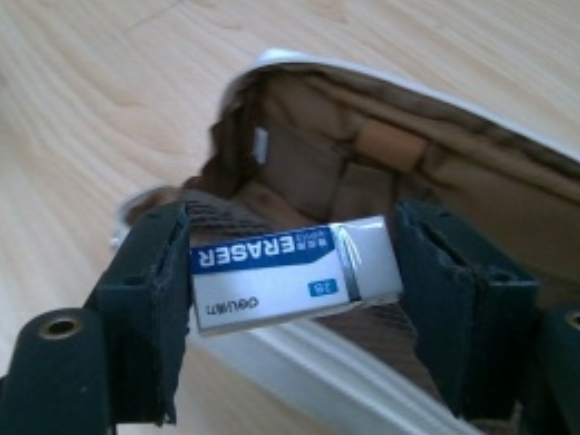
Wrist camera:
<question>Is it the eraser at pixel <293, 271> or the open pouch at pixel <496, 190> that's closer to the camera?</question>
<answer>The eraser.</answer>
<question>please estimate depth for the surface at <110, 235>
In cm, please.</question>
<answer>Roughly 26.1 cm.</answer>
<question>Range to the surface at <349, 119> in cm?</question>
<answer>Roughly 20.1 cm.</answer>
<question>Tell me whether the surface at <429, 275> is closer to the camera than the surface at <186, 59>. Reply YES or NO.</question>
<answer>YES.</answer>
